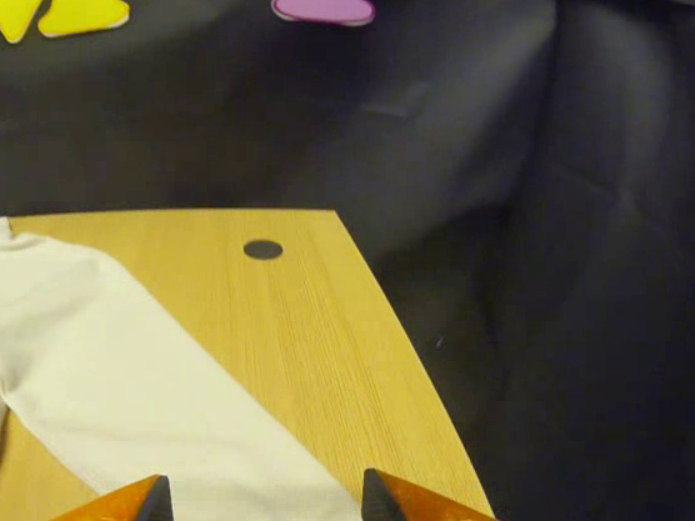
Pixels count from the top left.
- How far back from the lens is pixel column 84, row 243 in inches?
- Roughly 19.4 inches from the viewpoint.
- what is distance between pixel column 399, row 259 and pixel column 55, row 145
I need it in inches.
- ~25.7 inches
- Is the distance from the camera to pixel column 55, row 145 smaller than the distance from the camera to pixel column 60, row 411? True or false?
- False.
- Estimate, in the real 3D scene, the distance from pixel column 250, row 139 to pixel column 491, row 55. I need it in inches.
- They're about 17.5 inches apart.
